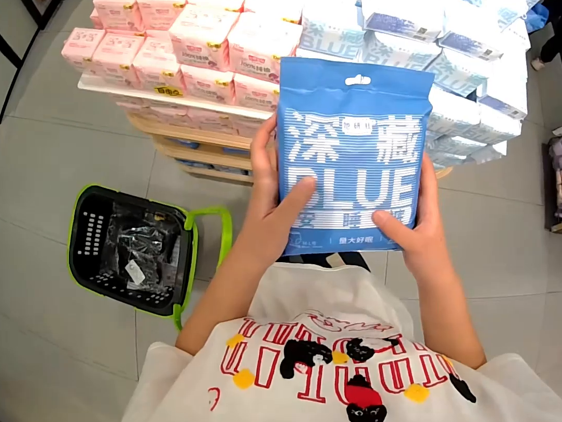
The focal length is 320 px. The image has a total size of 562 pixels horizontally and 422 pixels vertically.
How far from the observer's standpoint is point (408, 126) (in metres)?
0.27

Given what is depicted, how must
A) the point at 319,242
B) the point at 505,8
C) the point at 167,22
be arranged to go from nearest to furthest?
1. the point at 319,242
2. the point at 505,8
3. the point at 167,22

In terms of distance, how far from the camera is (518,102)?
46.8cm

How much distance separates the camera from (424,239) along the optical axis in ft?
0.99

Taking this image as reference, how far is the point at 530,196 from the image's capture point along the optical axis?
158.8cm

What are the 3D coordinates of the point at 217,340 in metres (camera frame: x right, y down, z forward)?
(-0.077, 0.141, 0.330)

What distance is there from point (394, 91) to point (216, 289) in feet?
0.92

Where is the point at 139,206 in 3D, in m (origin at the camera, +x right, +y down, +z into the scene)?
(-0.532, -0.004, 1.102)

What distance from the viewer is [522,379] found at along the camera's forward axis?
24.6cm

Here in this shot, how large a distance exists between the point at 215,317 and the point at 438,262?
257 millimetres

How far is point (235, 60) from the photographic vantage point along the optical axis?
1.511 feet

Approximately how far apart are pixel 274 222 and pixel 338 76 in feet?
0.49

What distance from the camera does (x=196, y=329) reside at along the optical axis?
0.37m

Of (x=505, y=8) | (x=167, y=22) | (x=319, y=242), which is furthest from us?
(x=167, y=22)

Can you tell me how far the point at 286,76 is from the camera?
10.91 inches

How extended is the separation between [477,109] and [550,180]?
5.581 feet

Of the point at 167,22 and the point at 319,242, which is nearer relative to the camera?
the point at 319,242

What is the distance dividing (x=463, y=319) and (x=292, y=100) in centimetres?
32.4

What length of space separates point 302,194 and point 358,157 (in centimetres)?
6.1

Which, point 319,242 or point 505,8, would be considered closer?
point 319,242

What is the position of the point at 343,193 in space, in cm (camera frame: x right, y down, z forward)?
(5.8, -1.6, 29.4)

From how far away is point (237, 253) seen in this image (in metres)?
0.33
